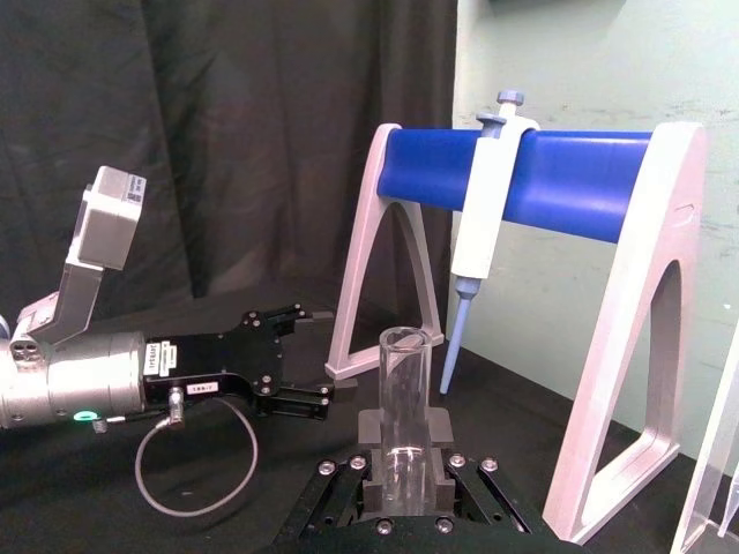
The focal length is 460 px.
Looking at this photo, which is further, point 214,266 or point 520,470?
point 214,266

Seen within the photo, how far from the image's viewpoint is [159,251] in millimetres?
692

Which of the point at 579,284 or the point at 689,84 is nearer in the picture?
the point at 689,84

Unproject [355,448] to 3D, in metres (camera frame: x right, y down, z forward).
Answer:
(-0.013, 0.156, 0.415)

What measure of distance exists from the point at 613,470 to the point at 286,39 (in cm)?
70.4

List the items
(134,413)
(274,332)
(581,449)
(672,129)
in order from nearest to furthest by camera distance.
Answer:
1. (672,129)
2. (581,449)
3. (134,413)
4. (274,332)

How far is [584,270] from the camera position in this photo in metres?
0.75

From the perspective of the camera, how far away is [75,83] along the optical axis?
22.22 inches

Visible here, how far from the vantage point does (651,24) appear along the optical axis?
593 mm

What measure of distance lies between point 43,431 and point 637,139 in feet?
1.82

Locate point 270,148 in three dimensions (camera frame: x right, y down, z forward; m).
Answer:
(-0.161, -0.213, 0.745)

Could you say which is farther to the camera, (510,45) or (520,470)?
(510,45)

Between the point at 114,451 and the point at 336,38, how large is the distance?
66.4cm

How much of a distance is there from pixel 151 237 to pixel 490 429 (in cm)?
54.5

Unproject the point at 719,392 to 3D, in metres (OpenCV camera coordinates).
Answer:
(0.202, 0.066, 0.260)

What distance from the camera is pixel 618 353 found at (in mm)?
272

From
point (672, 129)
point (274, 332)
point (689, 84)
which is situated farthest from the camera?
point (689, 84)

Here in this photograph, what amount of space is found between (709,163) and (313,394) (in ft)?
1.92

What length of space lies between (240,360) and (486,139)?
0.24 metres

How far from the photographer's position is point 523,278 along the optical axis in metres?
0.85

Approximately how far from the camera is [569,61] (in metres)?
0.69

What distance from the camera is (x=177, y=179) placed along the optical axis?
0.68m

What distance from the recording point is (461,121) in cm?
86.0
